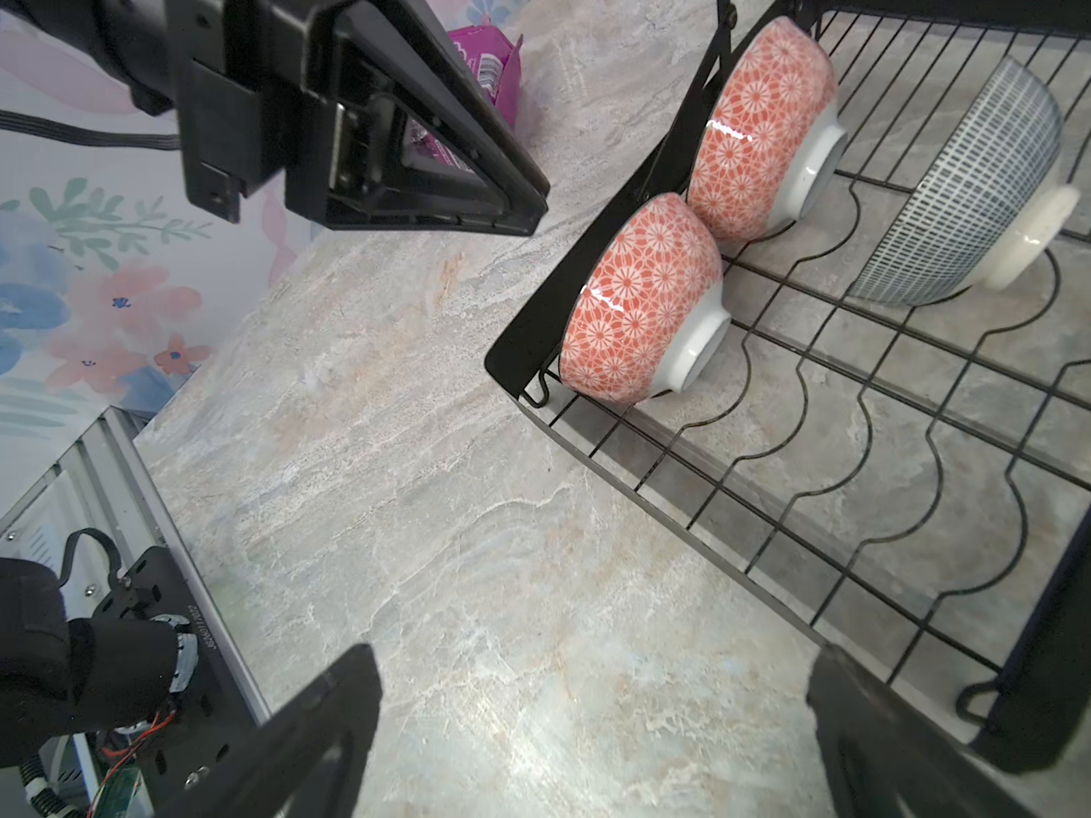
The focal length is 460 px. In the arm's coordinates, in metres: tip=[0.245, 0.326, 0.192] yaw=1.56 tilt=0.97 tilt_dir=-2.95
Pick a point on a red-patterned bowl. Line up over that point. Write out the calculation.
Red-patterned bowl: at (644, 330)
Going straight down, the gripper lands at: (693, 669)
Error right in the picture ≈ -0.001 m
Error up in the picture ≈ 0.137 m
Picture right, in the arm's axes = (cos(yaw), sin(yaw)) = (cos(1.56), sin(1.56)) = (0.011, 1.000)
Picture up, in the arm's axes = (-sin(yaw), cos(yaw)) = (-1.000, 0.011)
Move = error right * picture right + error up * picture up = -0.001 * (0.011, 1.000) + 0.137 * (-1.000, 0.011) = (-0.137, 0.001) m
Goal = tip + move = (0.245, 0.326) + (-0.137, 0.001) = (0.108, 0.327) m
Distance to move = sqrt((-0.137)^2 + 0.001^2) = 0.137 m
Lined up before the move (within 0.02 m)? 0.137 >= 0.02, so no
